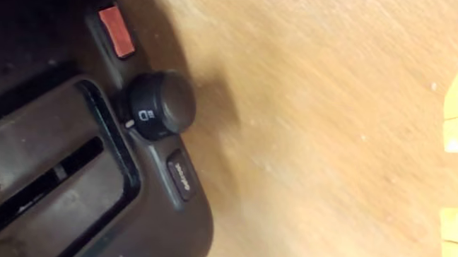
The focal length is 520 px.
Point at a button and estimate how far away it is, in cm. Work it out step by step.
Location: (177, 164)
Edge pixels: (172, 155), (192, 195)
Size in pixels = √((192 - 172)² + (195 - 155)²) = 45 px
True size ≈ 2.7 cm
Distance = focal length × true size / size in pixels = 520 × 2.7 / 45 = 31.2 cm
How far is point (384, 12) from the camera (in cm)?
25.6
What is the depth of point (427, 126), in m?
0.27
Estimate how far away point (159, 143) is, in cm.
29.4
